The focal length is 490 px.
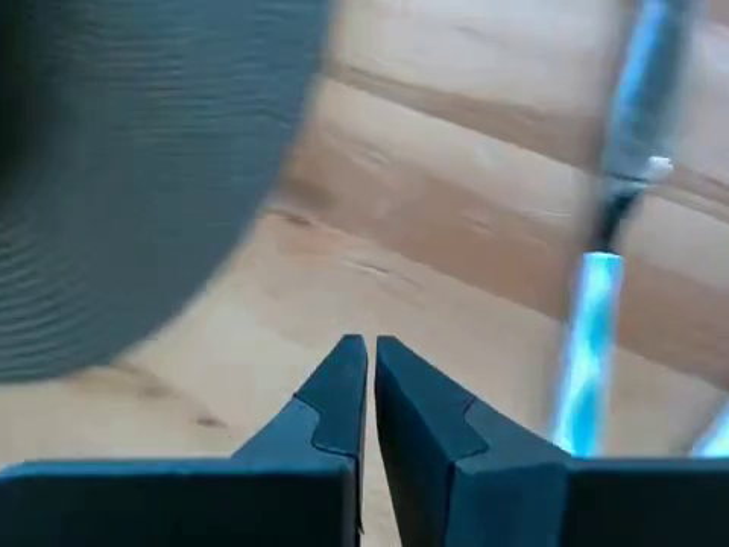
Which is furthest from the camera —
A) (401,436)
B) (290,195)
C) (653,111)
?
(290,195)

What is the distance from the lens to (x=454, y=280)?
158mm

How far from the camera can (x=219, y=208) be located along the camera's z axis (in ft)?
0.55

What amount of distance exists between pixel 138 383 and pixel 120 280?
0.146 ft

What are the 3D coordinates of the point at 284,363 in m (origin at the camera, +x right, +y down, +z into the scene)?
(-0.029, 0.033, 0.177)

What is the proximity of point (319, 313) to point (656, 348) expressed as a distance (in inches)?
4.08

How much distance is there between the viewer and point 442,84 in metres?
0.15

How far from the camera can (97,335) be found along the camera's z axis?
18.8 centimetres

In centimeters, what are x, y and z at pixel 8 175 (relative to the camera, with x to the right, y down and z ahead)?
(-13.8, -3.8, 18.0)

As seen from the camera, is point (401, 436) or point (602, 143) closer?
point (401, 436)

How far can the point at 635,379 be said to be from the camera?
0.504 feet

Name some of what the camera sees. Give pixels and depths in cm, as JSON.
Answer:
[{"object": "mat", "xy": [87, 199], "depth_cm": 17.5}, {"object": "shiny handles", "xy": [602, 325], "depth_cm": 14.9}]

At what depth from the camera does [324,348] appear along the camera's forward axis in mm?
173

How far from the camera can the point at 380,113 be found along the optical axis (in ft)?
0.50

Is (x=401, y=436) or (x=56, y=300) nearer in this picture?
(x=401, y=436)

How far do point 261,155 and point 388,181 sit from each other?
0.138 feet

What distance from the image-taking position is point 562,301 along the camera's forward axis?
0.502ft

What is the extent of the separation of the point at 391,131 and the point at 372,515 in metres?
0.14
